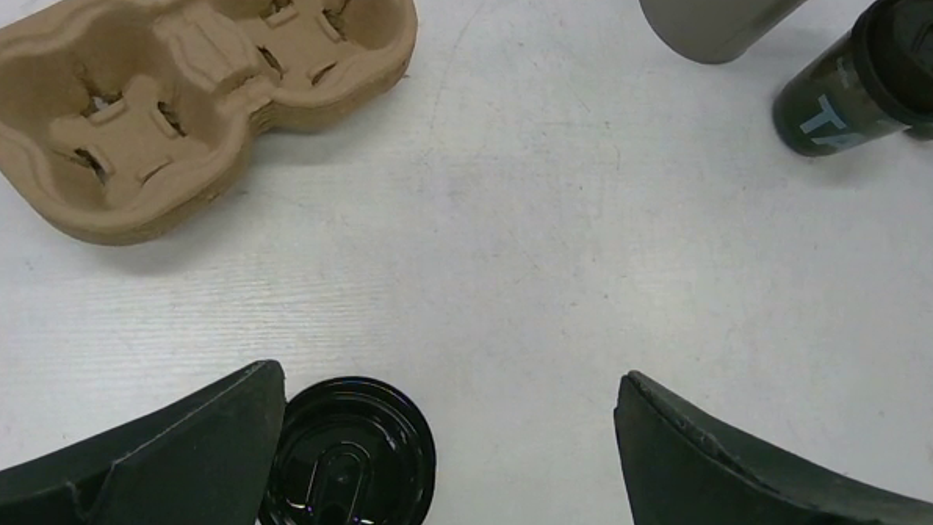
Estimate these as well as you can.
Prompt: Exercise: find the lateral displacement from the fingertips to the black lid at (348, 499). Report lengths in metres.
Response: Left: 0.056 metres

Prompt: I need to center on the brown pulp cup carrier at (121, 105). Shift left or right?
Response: Left

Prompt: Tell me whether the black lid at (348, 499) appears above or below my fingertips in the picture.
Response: Below

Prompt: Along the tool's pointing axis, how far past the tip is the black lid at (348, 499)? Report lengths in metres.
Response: Approx. 0.040 metres

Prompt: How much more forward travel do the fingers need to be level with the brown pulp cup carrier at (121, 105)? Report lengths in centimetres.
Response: Approx. 19.5 centimetres

